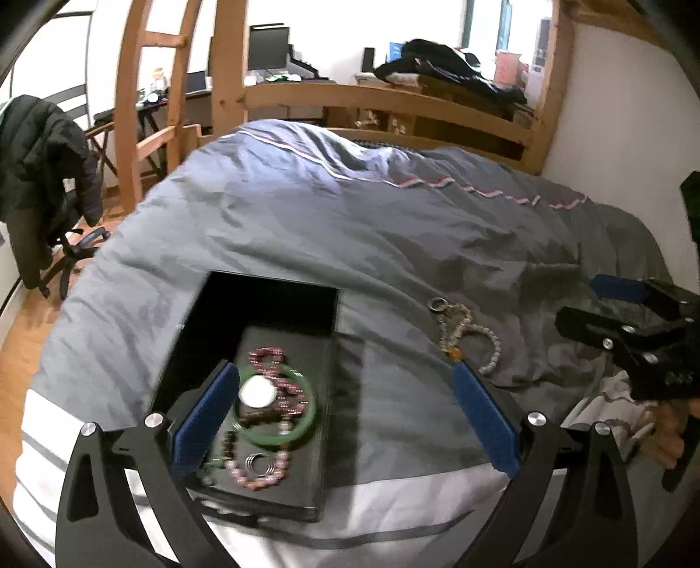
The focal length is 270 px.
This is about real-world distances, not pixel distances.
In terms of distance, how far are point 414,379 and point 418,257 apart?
15.9 centimetres

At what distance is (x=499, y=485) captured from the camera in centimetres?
15.0

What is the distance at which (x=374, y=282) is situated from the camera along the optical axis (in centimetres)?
29.2

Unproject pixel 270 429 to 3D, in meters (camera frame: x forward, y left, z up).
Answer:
(0.189, 0.062, -0.110)

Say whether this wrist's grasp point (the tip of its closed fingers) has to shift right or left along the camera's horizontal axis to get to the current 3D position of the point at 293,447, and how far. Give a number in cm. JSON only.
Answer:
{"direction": "left", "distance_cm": 4.2}

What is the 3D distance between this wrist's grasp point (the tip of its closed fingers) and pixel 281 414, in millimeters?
106

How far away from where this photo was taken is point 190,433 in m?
0.065

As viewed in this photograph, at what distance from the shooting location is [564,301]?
32.1 centimetres

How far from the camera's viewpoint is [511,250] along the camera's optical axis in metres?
0.370

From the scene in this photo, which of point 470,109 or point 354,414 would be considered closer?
point 354,414

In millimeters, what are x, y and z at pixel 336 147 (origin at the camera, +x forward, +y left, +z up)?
(501, 23, 297)

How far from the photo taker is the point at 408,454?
18.1 centimetres

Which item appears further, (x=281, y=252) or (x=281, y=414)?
(x=281, y=252)

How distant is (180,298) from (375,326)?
208 mm

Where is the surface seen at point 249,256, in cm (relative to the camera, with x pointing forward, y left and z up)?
(29.5, 11.2, 4.0)

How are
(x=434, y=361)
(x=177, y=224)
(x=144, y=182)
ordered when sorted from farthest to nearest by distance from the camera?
(x=144, y=182) → (x=177, y=224) → (x=434, y=361)

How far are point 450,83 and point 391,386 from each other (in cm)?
91.9

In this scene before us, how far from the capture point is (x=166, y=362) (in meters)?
0.148

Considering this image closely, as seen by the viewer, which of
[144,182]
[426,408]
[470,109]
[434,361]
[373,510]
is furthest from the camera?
[144,182]

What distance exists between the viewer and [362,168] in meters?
0.521

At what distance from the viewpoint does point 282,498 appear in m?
0.154

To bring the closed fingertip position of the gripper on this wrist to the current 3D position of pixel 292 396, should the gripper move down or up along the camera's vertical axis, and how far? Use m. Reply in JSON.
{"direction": "down", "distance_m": 0.053}

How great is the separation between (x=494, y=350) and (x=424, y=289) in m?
0.108

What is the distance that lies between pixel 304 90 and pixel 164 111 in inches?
57.87

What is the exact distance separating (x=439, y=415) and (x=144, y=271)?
335 millimetres

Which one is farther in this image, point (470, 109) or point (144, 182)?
point (144, 182)

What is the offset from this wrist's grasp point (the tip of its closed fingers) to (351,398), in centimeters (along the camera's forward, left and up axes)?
(8.5, -0.3, -5.6)
